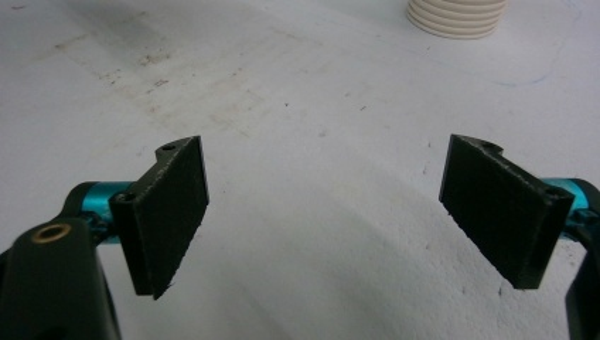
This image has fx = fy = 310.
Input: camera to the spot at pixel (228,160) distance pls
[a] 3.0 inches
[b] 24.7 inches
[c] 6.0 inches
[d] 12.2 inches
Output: c
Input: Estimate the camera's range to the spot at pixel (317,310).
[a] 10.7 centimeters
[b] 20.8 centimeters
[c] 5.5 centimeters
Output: a
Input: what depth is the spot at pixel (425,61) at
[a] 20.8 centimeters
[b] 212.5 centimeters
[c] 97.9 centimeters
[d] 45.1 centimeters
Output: a
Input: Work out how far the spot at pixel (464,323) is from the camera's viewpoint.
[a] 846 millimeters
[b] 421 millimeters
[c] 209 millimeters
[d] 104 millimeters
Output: d
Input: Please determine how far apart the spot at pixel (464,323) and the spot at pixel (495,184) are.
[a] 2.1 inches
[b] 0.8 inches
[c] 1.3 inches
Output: a
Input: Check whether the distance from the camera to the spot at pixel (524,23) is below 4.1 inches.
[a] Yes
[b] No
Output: b
